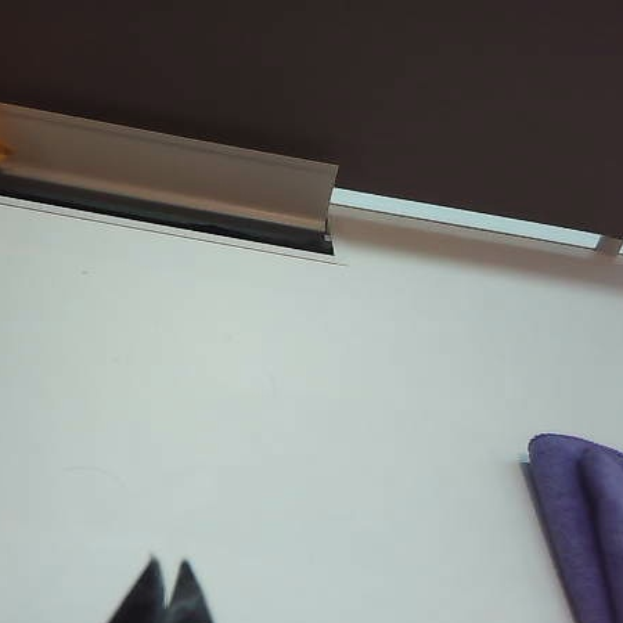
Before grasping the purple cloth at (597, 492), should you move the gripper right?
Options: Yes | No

Yes

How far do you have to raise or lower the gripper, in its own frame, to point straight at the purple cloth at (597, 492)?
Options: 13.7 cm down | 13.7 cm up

13.7 cm down

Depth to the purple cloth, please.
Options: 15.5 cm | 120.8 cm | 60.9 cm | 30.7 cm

30.7 cm

